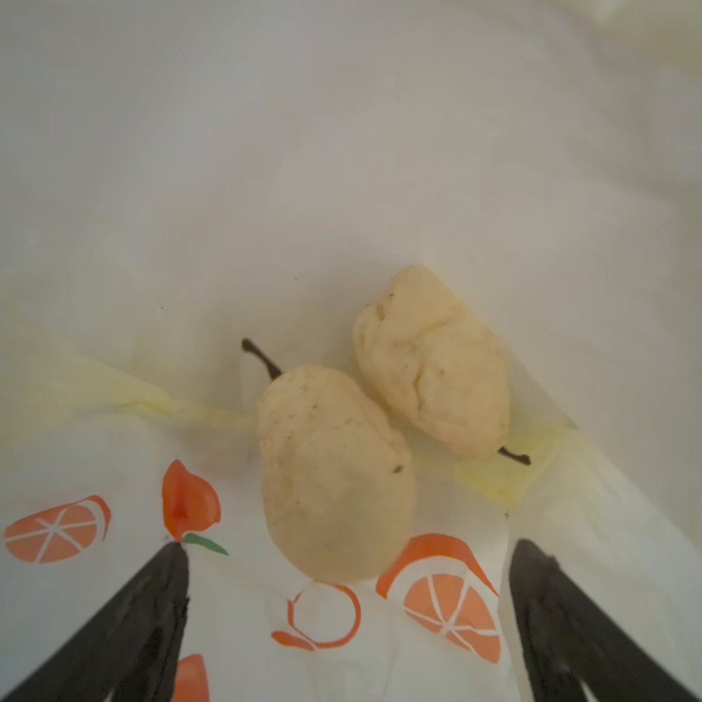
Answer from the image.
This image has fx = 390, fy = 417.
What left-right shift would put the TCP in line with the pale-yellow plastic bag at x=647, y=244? Right 16.3cm.
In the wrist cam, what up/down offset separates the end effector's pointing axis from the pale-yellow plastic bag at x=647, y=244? Up 3.5cm.
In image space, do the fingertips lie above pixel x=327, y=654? Yes.
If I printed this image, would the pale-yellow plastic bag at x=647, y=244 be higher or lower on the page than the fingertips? Higher.
